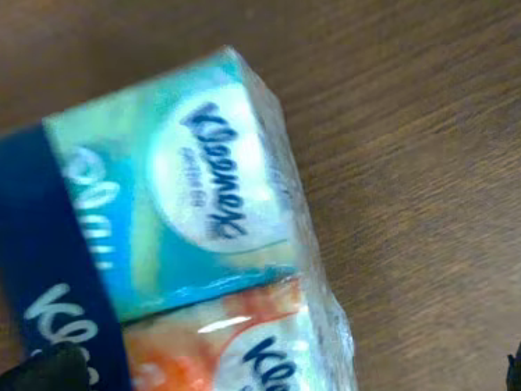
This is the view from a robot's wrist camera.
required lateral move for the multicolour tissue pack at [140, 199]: Left
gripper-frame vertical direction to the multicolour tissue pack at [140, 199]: Up
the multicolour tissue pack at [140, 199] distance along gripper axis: 1.9 centimetres
